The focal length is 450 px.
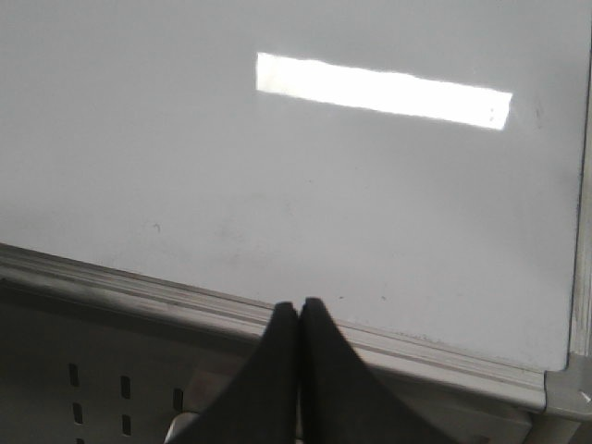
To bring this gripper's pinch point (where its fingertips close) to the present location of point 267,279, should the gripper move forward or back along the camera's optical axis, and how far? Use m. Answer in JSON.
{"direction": "forward", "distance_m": 0.122}

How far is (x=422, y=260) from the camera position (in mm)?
242

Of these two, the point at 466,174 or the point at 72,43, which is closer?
the point at 466,174

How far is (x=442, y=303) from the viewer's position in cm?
23.8

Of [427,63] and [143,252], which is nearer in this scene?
[143,252]

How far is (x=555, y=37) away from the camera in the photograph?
0.881 ft

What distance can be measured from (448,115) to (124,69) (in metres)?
0.190

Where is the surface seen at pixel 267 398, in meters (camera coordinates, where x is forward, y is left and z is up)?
(0.073, 0.005, -0.030)

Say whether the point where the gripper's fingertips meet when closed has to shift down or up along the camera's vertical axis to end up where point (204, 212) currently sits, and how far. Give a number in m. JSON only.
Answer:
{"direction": "up", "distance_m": 0.032}

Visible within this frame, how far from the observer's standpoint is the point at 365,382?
0.077 m

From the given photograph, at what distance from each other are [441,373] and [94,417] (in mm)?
284

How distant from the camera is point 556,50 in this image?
26.7cm

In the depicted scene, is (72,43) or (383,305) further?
(72,43)

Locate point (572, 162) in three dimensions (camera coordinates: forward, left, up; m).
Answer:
(0.254, -0.151, 0.028)

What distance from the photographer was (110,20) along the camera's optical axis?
275 mm

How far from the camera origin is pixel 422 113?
26.0 cm

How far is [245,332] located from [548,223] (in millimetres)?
172

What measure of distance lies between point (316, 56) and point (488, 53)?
100mm

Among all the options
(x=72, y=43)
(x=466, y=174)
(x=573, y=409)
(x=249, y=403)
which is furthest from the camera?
(x=72, y=43)

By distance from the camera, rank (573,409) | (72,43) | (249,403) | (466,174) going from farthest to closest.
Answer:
(72,43), (466,174), (573,409), (249,403)

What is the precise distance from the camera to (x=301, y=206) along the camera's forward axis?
9.76 inches

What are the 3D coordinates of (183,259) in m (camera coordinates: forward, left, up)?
(0.243, 0.062, -0.025)

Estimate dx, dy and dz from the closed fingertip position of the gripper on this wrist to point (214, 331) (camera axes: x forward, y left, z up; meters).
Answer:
(0.116, 0.045, -0.029)

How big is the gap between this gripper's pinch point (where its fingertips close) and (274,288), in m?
0.122

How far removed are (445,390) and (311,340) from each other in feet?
0.531

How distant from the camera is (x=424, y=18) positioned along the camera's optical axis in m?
0.272

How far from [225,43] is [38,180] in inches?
5.17
